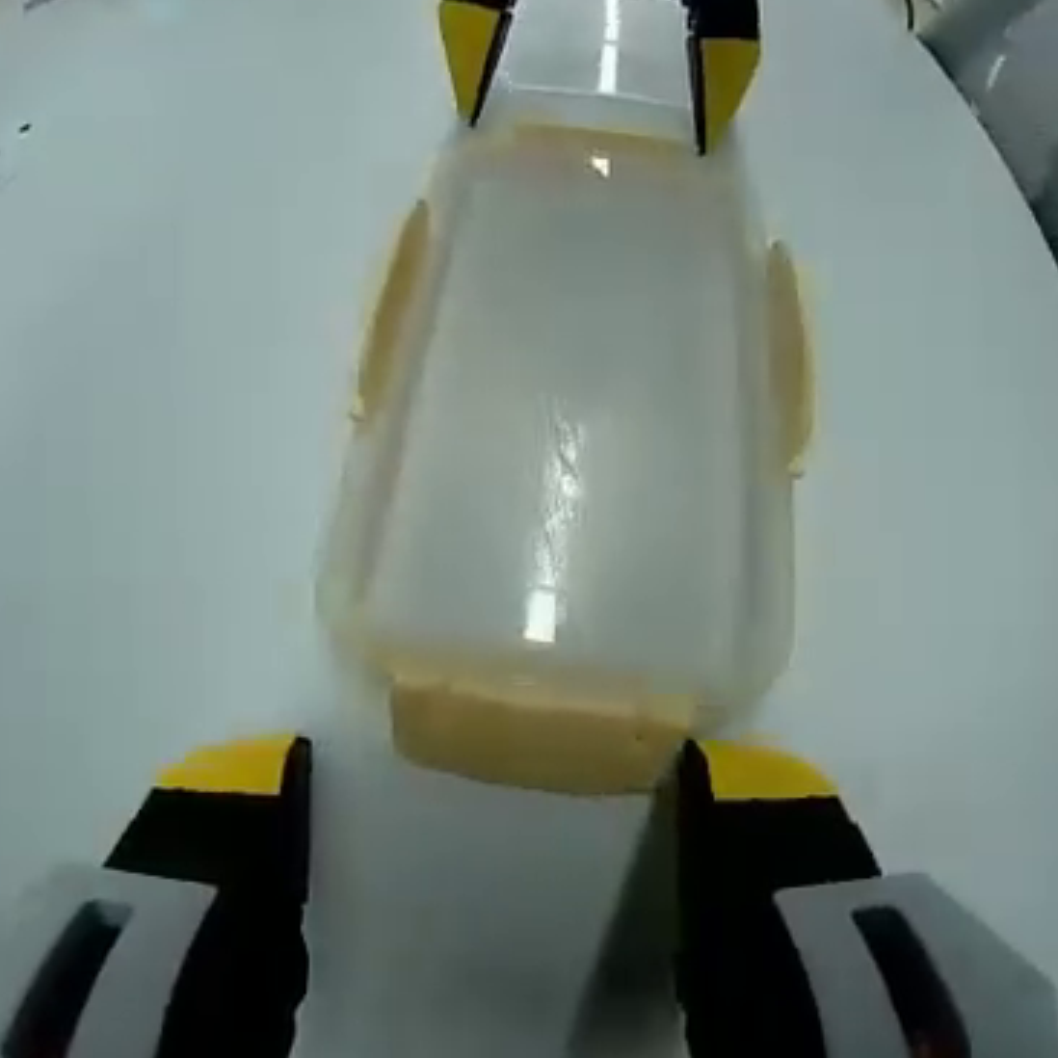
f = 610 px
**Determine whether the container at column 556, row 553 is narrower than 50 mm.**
no

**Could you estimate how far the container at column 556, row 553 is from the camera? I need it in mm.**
142

